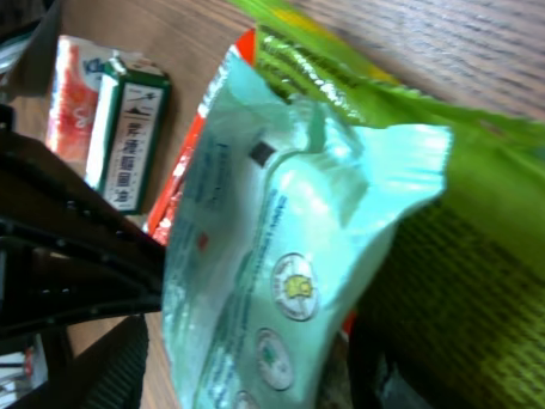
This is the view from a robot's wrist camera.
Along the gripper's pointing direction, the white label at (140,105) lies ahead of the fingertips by 15.3 centimeters.
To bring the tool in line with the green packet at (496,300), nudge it right.
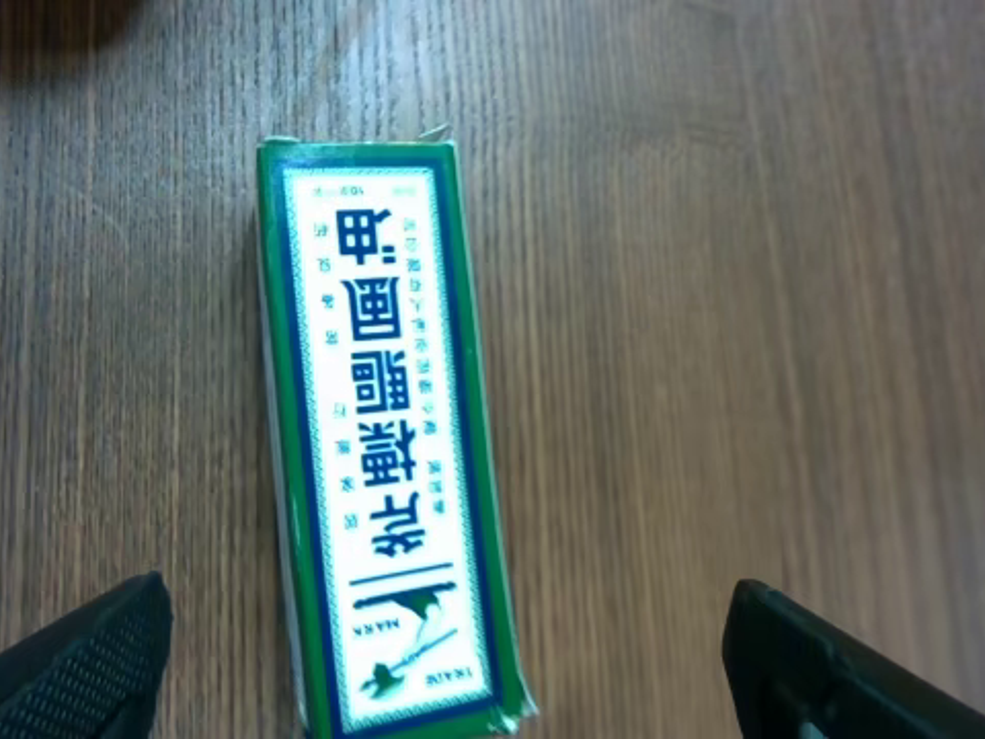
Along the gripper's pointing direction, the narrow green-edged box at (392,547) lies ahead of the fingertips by 0.9 centimeters.
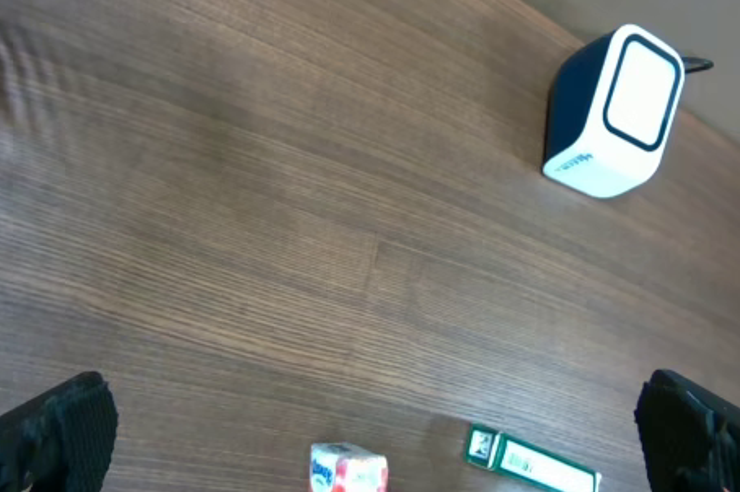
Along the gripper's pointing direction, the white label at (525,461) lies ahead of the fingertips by 17.7 centimeters.
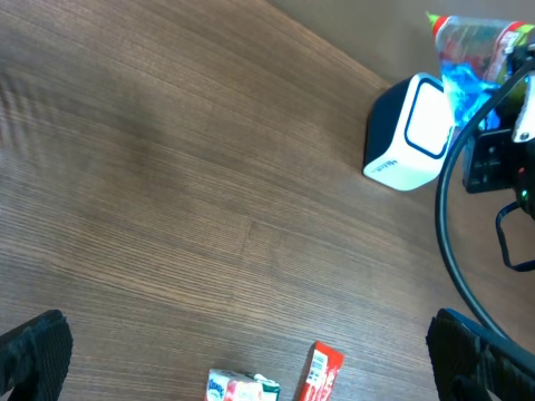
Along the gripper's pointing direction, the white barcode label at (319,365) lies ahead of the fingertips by 18.6 centimeters.
